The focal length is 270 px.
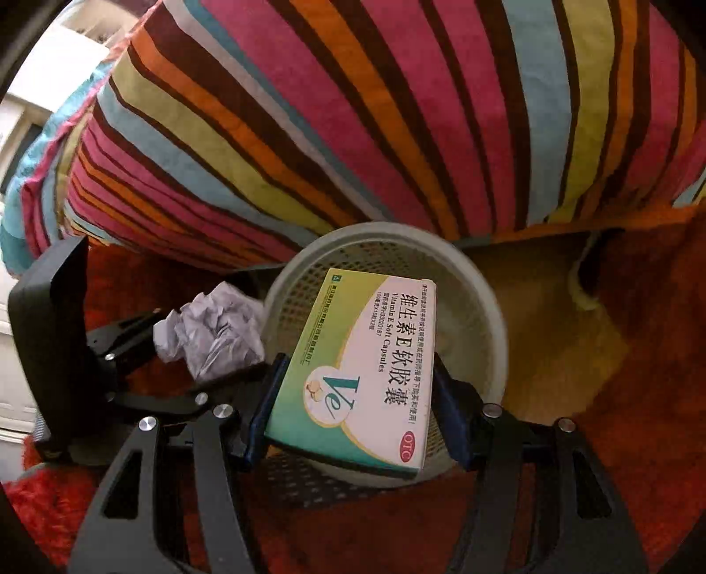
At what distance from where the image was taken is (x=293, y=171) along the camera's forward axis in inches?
7.36

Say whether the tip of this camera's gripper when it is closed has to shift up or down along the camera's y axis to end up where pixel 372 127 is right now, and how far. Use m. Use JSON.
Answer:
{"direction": "up", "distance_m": 0.137}

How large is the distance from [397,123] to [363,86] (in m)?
0.033

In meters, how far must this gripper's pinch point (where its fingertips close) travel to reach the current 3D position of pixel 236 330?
0.068

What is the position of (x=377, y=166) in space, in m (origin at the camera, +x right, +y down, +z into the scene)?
(0.014, -0.090, 0.180)

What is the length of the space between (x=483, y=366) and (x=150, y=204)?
1.168 ft

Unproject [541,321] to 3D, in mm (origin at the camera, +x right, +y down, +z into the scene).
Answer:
(285, 46, 352)

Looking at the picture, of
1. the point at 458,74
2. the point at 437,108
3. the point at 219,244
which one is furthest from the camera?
the point at 219,244

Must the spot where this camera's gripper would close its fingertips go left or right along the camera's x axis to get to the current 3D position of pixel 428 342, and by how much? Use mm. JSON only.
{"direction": "right", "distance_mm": 25}

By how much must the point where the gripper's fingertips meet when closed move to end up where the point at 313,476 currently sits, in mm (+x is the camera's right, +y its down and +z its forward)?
(-46, 150, 99)

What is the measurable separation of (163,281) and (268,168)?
0.913ft

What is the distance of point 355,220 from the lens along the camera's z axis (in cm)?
25.5

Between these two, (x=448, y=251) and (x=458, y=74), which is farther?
(x=448, y=251)

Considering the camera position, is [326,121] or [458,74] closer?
[458,74]

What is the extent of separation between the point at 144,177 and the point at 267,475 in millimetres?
318

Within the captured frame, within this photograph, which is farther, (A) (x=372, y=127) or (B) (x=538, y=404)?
(B) (x=538, y=404)

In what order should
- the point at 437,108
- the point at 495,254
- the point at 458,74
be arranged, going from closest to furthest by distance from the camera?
1. the point at 458,74
2. the point at 437,108
3. the point at 495,254

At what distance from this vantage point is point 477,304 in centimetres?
20.1

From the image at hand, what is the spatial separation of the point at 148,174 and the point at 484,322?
12.34 inches

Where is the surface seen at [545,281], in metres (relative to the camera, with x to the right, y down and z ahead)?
(0.293, -0.015, 0.353)

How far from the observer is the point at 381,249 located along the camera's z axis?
0.854 ft

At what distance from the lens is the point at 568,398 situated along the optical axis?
1.013 ft

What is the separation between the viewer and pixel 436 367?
9.9 cm

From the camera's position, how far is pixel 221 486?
4.5cm

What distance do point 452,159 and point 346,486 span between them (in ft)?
0.935

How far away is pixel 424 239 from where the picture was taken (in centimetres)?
21.8

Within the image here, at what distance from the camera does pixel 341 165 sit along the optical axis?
0.181m
